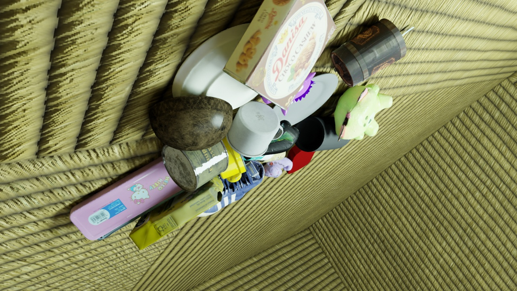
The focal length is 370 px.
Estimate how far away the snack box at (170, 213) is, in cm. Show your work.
Edge pixels: (132, 239), (222, 183)
Actual span ≈ 20.6 cm
Apparent span = sqrt((222 - 132)^2 + (239 - 183)^2) = 106 px
Depth = focal length * actual span / apparent span = 370 * 20.6 / 106 = 71.9 cm
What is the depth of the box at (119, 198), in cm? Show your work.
Edge pixels: (77, 228), (169, 174)
Actual span ≈ 20.1 cm
Apparent span = sqrt((169 - 77)^2 + (228 - 174)^2) = 107 px
Depth = focal length * actual span / apparent span = 370 * 20.1 / 107 = 69.5 cm
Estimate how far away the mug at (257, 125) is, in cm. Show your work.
Edge pixels: (268, 105), (237, 152)
Actual span ≈ 10.4 cm
Apparent span = sqrt((268 - 237)^2 + (152 - 105)^2) = 56 px
Depth = focal length * actual span / apparent span = 370 * 10.4 / 56 = 68.7 cm
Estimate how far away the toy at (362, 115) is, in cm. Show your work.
Edge pixels: (336, 105), (392, 105)
Actual span ≈ 13.7 cm
Apparent span = 392 - 336 = 56 px
Depth = focal length * actual span / apparent span = 370 * 13.7 / 56 = 90.5 cm
